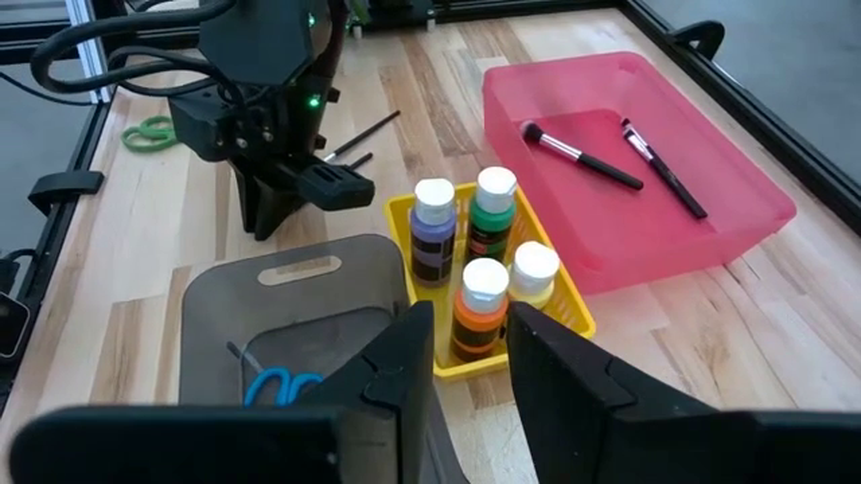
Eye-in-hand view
Would the camera flash's light be stronger by the time it reached the white cap at pixel <486, 274> than at the handle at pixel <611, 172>?
=> Yes
If this photo were printed and then turned round through a full circle, which side would the handle be on, left or right?
=> Right
Would panning the wrist camera slightly left bring the handle nearer the image centre?
=> No
